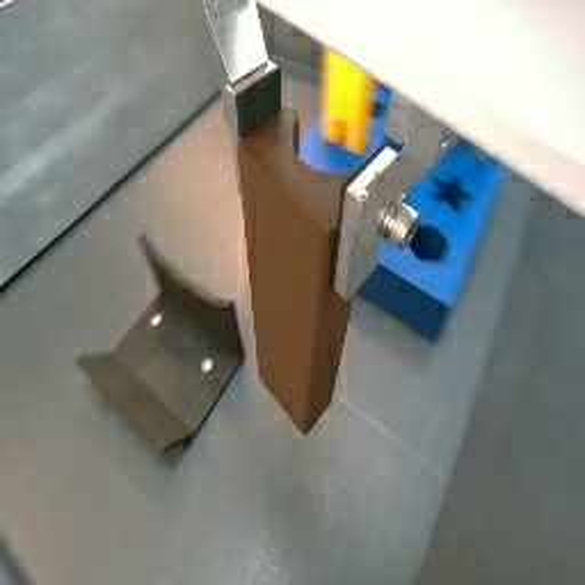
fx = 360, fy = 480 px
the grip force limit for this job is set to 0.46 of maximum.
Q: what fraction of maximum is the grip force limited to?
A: the grip force is limited to 0.46 of maximum.
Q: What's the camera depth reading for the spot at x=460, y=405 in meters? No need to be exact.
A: 0.34 metres
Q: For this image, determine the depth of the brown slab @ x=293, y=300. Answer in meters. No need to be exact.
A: 0.15 metres
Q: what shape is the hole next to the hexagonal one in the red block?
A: it's a star, but the block is blue
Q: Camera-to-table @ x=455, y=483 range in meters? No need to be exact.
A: 0.30 metres
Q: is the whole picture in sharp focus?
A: no, it's a bit soft overall and some parts, like the yellow piece, are blurry.
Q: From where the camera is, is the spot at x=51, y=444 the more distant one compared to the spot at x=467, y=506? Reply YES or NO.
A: YES
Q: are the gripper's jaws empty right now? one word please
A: no
